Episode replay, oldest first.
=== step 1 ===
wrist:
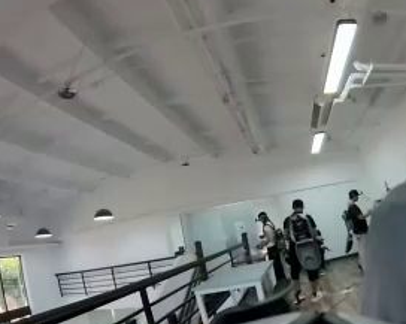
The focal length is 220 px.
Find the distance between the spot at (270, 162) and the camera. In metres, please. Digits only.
5.87
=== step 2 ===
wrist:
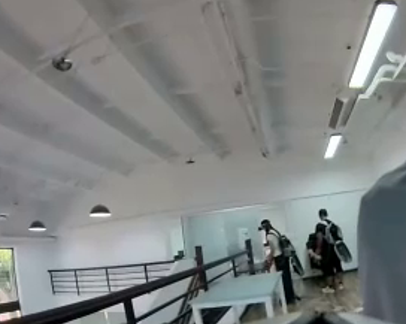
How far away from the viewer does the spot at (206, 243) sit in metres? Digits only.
5.86
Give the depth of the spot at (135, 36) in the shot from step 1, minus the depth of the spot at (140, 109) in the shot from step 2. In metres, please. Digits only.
-1.64
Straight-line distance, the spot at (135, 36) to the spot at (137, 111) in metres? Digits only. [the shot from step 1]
1.81
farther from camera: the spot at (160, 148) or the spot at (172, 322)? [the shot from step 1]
spot at (160, 148)
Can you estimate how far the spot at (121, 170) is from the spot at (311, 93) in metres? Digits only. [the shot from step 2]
5.19
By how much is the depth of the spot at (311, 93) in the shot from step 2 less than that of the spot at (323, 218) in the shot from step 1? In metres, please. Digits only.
1.59
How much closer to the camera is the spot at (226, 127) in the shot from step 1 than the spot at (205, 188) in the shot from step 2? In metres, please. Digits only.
0.81
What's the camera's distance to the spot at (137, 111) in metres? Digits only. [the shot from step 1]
4.50
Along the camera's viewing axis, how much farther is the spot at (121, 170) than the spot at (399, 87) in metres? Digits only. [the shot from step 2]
4.02
